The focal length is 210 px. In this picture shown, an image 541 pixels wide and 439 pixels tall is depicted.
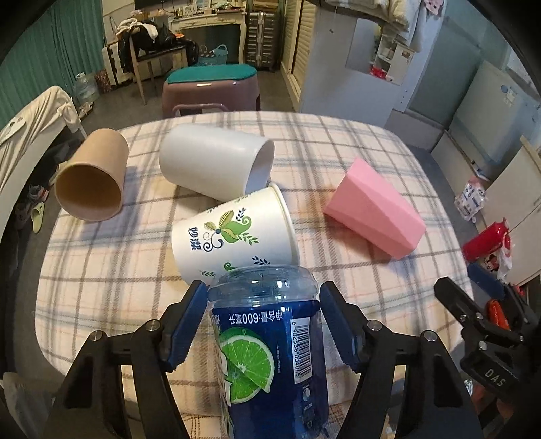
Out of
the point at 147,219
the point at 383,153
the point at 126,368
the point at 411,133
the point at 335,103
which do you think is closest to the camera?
the point at 126,368

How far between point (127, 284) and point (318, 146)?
289mm

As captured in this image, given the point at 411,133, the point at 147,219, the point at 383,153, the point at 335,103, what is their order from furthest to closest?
the point at 411,133 > the point at 335,103 > the point at 383,153 > the point at 147,219

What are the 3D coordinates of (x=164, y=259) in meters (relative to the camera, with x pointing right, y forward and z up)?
(-0.092, 0.180, -0.026)

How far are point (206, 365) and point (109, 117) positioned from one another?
80.54 inches

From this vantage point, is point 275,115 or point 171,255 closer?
point 171,255

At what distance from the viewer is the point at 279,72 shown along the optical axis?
5.682 feet

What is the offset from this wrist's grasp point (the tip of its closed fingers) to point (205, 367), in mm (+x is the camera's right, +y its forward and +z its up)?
(-45, 5, -74)

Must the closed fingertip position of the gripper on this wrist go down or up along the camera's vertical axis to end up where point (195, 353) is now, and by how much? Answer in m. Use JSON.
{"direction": "down", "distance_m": 0.064}

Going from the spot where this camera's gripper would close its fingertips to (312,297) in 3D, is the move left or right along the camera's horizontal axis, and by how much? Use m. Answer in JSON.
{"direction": "right", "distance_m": 0.027}

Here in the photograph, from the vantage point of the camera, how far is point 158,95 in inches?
54.75

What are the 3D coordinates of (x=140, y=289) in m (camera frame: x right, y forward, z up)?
(-0.112, 0.163, -0.053)

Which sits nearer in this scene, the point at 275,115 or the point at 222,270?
the point at 222,270

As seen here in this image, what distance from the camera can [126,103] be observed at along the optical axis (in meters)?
1.365

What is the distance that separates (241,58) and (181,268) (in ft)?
7.499

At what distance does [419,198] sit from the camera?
9.46 inches

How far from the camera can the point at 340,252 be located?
7.60 inches

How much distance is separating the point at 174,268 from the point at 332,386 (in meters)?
0.174

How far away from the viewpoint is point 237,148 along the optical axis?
0.521ft

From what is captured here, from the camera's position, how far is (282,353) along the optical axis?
0.275 feet

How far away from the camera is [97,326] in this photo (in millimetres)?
138

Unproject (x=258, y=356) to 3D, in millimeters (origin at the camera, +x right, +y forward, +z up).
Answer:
(-2, 84, -58)

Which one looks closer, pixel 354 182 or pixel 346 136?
pixel 354 182

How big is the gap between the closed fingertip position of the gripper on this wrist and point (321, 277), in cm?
7.4

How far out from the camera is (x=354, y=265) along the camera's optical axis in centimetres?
18.7

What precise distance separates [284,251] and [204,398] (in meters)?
0.136

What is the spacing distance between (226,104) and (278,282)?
62.3 cm
